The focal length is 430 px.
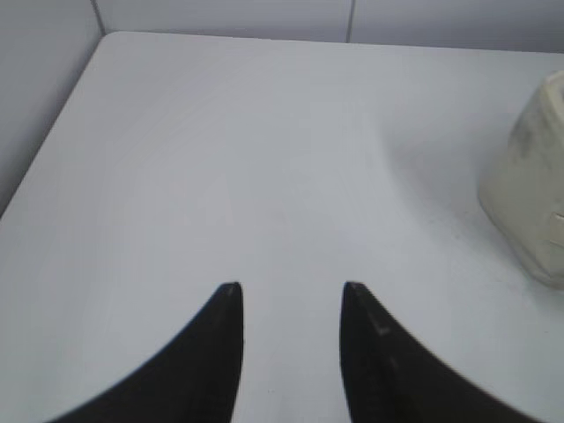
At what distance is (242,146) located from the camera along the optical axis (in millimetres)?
522

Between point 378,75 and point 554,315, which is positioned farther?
point 378,75

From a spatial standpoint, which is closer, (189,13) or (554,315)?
(554,315)

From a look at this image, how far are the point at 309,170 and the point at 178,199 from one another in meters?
0.15

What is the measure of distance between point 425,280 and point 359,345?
34.2 cm

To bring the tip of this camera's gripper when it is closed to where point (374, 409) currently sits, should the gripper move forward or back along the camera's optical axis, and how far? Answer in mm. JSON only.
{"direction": "back", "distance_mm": 38}

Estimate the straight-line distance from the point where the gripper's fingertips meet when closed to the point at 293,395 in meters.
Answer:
0.25

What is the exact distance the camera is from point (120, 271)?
40.2 cm

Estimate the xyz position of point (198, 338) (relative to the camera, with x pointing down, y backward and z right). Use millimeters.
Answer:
(29, -88, -17)

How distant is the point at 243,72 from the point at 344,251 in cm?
32.6

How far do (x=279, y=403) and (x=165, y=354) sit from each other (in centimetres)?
28.3

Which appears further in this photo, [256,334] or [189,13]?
[189,13]

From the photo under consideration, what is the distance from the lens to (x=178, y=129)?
1.766ft

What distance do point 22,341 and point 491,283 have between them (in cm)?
41.5

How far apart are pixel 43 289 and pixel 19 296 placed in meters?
0.02

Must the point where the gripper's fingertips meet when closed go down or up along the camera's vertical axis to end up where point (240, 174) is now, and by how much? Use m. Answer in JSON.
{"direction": "up", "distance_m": 0.060}

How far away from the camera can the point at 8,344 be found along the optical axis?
13.90 inches

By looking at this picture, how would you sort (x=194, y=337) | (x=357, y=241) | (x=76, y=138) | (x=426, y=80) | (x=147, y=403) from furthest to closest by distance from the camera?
(x=426, y=80)
(x=76, y=138)
(x=357, y=241)
(x=194, y=337)
(x=147, y=403)

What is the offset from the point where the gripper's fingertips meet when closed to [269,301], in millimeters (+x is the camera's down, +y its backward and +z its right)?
(58, -268, -14)

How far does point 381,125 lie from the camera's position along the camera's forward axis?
1.842 feet

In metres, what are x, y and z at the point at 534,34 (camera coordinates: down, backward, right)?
(-0.274, -0.738, 0.426)

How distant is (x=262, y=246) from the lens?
42.8 cm

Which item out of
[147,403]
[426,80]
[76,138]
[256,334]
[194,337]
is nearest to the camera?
[147,403]

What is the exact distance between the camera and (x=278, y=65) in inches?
25.24

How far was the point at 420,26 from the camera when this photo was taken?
71.7 cm

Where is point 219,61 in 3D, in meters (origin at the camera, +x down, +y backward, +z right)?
(-0.200, -0.641, -0.092)

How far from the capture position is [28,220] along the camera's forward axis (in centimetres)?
43.5
